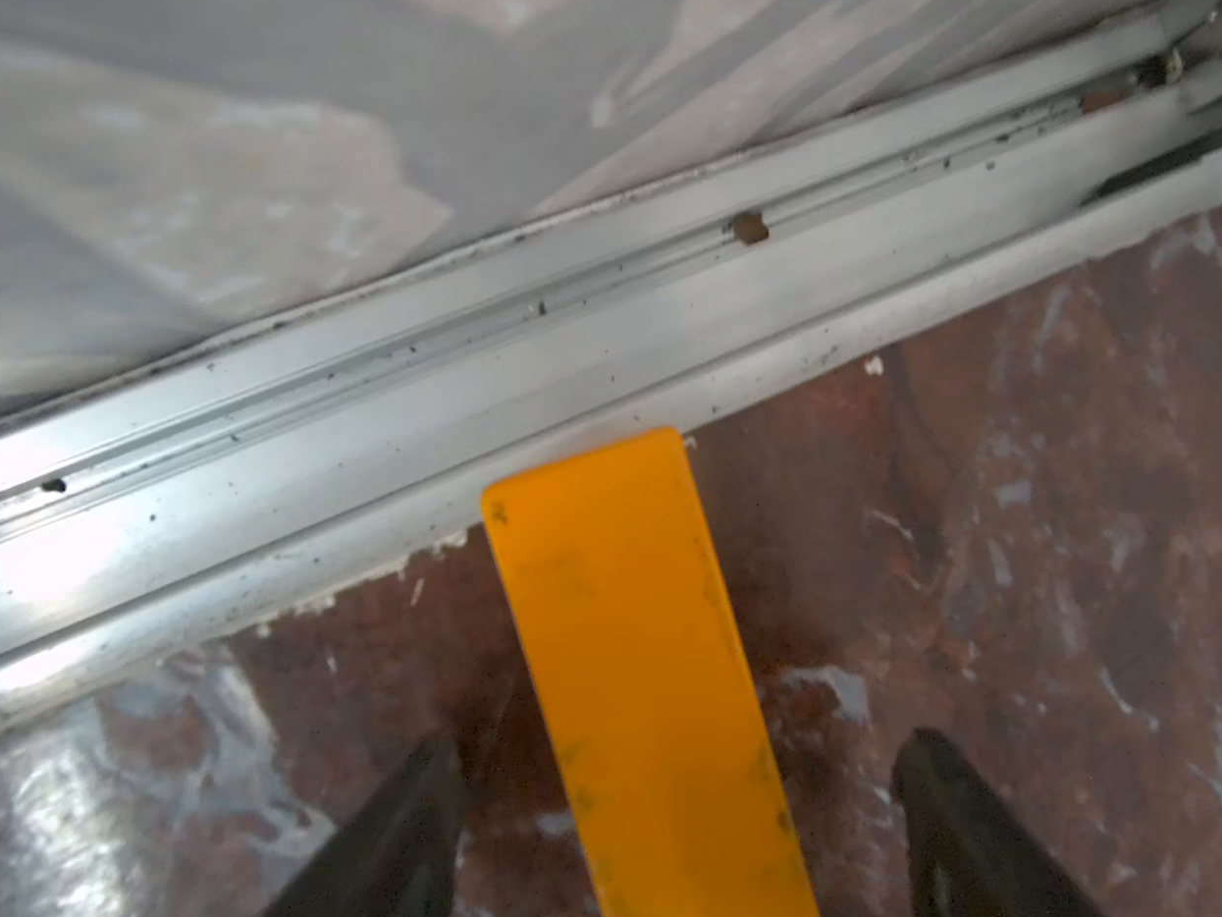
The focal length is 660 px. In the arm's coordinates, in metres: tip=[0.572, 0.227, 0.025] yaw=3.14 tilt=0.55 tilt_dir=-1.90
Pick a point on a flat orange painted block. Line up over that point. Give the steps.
Flat orange painted block: pixel (610, 561)
Spot straight below the gripper: (681, 765)
Gap right in the image ~ -0.010 m
Gap up in the image ~ 0.028 m
Image right, in the arm's axes = (cos(yaw), sin(yaw)) = (cos(3.14), sin(3.14)) = (-1.000, 0.002)
Image up, in the arm's axes = (-sin(yaw), cos(yaw)) = (-0.002, -1.000)
Move = gap right * image right + gap up * image up = -0.010 * (-1.000, 0.002) + 0.028 * (-0.002, -1.000) = (0.010, -0.028) m
Goal = tip + move = (0.572, 0.227) + (0.010, -0.028) = (0.582, 0.199) m
Length of the move = sqrt(0.010**2 + (-0.028)**2) = 0.030 m
Lined up already (within 0.02 m)? 0.030 >= 0.02, so no
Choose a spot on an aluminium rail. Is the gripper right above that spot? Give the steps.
Aluminium rail: pixel (354, 408)
Spot straight below the gripper: (681, 765)
Gap right in the image ~ -0.059 m
Gap up in the image ~ 0.050 m
Image right, in the arm's axes = (cos(yaw), sin(yaw)) = (cos(3.14), sin(3.14)) = (-1.000, 0.002)
Image up, in the arm's axes = (-sin(yaw), cos(yaw)) = (-0.002, -1.000)
Move = gap right * image right + gap up * image up = -0.059 * (-1.000, 0.002) + 0.050 * (-0.002, -1.000) = (0.059, -0.050) m
Goal = tip + move = (0.572, 0.227) + (0.059, -0.050) = (0.631, 0.177) m
Length of the move = sqrt(0.059**2 + (-0.050)**2) = 0.077 m
Lined up (within 0.02 m)? 0.077 >= 0.02, so no
